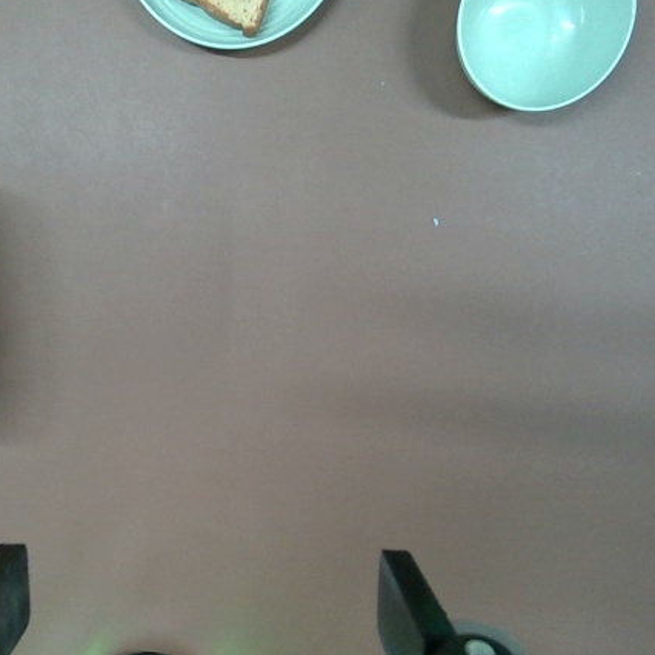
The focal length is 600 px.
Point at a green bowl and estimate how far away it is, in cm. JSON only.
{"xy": [538, 43], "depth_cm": 50.2}
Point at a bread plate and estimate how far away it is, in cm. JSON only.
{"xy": [275, 26], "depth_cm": 51.4}
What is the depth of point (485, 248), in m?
0.562
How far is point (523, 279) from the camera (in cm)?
56.7
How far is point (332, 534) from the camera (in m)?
0.651
